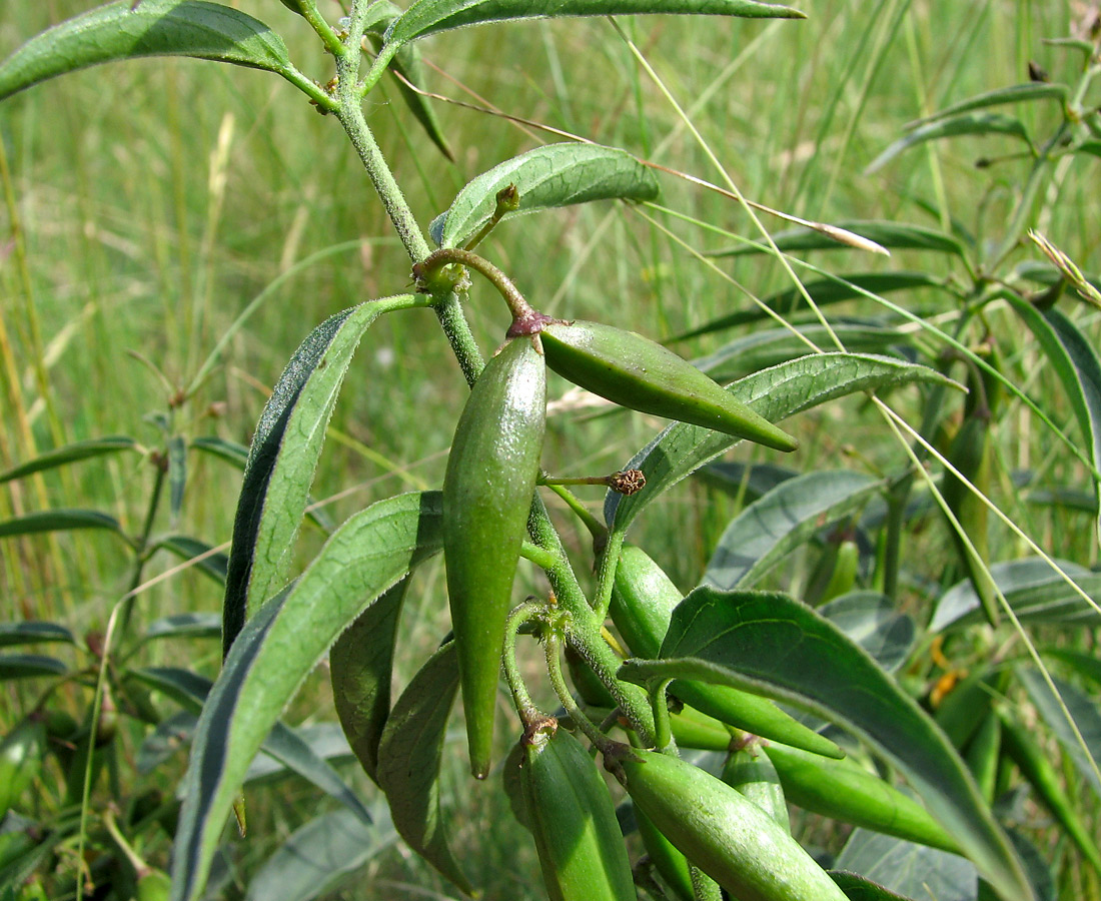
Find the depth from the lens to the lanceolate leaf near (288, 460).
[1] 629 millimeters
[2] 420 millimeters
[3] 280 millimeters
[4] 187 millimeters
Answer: [4] 187 millimeters
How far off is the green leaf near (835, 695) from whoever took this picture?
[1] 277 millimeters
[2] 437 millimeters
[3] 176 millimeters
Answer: [3] 176 millimeters
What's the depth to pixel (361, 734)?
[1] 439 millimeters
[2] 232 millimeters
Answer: [2] 232 millimeters
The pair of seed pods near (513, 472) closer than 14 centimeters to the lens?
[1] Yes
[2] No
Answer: [2] No
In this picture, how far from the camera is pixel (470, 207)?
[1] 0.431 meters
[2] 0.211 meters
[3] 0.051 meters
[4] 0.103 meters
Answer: [2] 0.211 meters
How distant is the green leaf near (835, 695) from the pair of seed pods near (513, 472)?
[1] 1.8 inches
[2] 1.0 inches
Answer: [1] 1.8 inches
